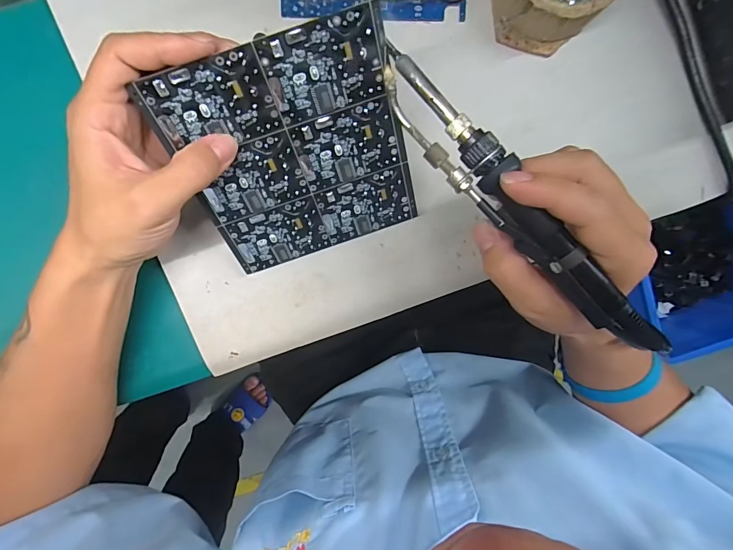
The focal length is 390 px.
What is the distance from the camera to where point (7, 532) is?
0.250 metres

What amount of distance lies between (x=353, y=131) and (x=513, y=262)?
126mm

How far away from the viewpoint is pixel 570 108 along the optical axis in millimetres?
296

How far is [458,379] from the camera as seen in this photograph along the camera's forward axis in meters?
0.426

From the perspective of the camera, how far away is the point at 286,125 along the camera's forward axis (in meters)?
0.230

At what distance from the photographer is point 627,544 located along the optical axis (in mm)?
216

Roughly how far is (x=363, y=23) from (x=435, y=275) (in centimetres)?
18.0

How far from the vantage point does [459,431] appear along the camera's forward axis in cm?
35.5

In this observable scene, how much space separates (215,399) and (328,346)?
2.383 feet

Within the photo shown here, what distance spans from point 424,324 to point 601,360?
0.767 feet

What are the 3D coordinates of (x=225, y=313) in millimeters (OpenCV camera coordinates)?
(-113, 30, 308)

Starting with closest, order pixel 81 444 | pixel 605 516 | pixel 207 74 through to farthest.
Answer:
pixel 207 74 → pixel 605 516 → pixel 81 444

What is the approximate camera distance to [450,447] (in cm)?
33.8

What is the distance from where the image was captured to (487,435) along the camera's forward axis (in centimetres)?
34.0

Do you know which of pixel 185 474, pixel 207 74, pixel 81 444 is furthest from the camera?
pixel 185 474

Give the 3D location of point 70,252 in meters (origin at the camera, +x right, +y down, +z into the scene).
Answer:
(-0.171, -0.013, 0.223)

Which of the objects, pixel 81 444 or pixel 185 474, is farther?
pixel 185 474

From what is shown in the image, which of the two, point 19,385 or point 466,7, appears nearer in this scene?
point 19,385

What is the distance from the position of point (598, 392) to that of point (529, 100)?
0.799 feet

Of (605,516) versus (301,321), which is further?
(301,321)

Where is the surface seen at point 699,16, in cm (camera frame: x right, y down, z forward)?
(24.5, -19.0, 28.4)

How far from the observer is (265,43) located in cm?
20.1

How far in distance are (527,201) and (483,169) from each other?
29mm
